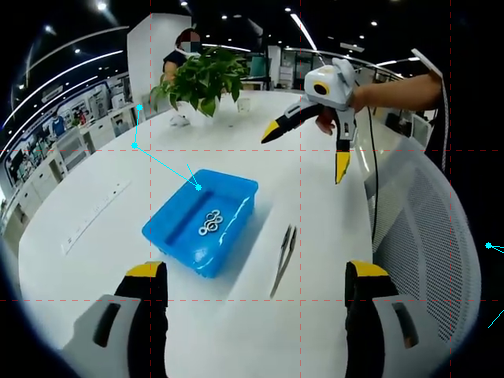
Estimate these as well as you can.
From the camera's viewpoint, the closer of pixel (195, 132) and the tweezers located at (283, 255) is the tweezers located at (283, 255).
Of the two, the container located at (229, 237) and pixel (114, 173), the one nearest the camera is the container located at (229, 237).
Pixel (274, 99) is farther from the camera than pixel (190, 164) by 66.5 centimetres.
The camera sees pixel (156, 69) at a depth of 220.7 centimetres.
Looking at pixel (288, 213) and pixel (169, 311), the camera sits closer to pixel (169, 311).
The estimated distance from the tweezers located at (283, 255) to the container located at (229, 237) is 8.4 centimetres.
